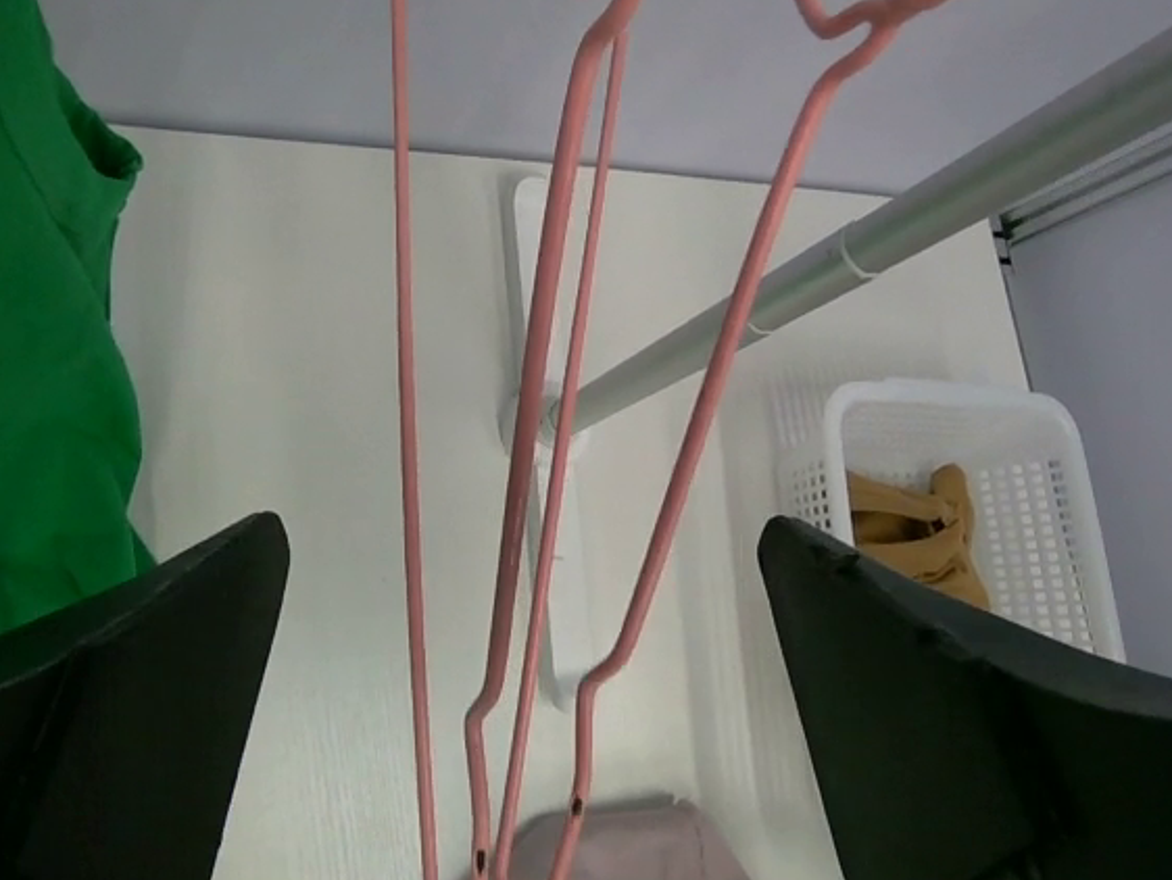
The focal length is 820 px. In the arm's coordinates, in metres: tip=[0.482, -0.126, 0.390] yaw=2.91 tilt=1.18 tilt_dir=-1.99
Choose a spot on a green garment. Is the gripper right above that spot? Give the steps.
Green garment: pixel (3, 395)
Where the gripper would land: (276, 608)
Offset right in the picture ≈ -0.129 m
Offset up in the picture ≈ 0.070 m
Picture right, in the arm's axes = (cos(yaw), sin(yaw)) = (cos(2.91), sin(2.91)) = (-0.973, 0.230)
Picture up, in the arm's axes = (-sin(yaw), cos(yaw)) = (-0.230, -0.973)
Move = offset right · picture right + offset up · picture up = -0.129 · (-0.973, 0.230) + 0.070 · (-0.230, -0.973) = (0.109, -0.098) m
Target = tip + move = (0.482, -0.126) + (0.109, -0.098) = (0.591, -0.224) m
Length of the move = √(0.109² + (-0.098)²) = 0.147 m
Lined up (within 0.02 m)? 0.147 ≥ 0.02, so no
